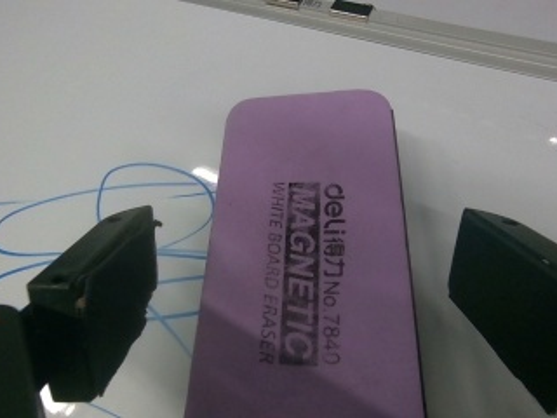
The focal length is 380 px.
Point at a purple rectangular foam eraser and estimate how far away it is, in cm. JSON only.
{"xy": [305, 342], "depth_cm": 8.2}
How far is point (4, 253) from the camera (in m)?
0.144
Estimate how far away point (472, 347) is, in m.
0.102
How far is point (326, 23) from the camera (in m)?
0.167
